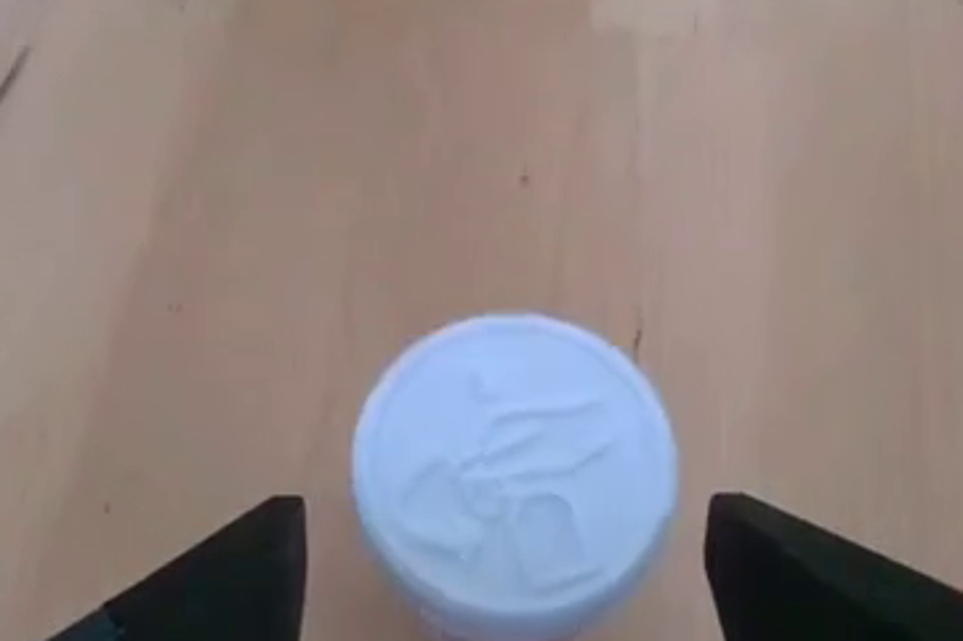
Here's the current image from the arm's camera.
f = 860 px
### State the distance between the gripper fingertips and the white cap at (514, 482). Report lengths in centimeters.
1.6 cm.

